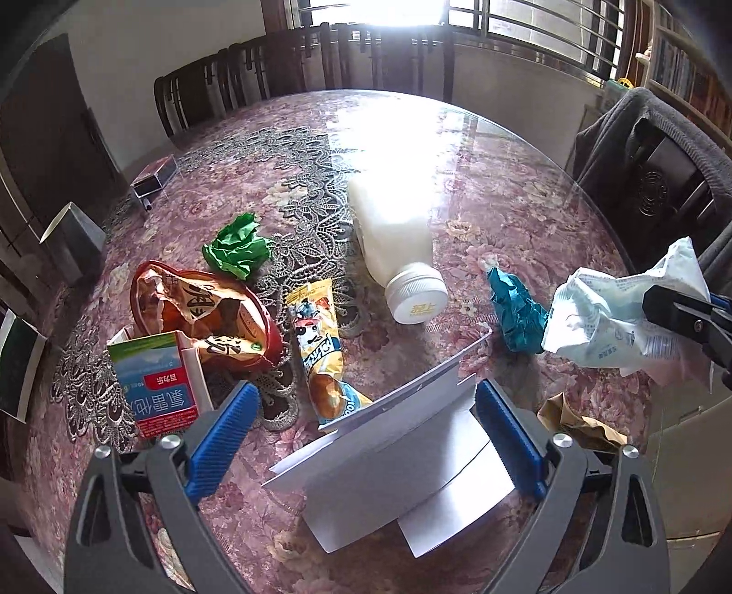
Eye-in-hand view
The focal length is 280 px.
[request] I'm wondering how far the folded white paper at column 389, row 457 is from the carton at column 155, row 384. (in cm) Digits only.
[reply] 16
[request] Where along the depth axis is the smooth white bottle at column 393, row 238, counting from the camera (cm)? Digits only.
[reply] 19
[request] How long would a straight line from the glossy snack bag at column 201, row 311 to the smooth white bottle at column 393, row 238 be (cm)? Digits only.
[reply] 15
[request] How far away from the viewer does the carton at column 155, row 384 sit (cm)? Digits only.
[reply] 14
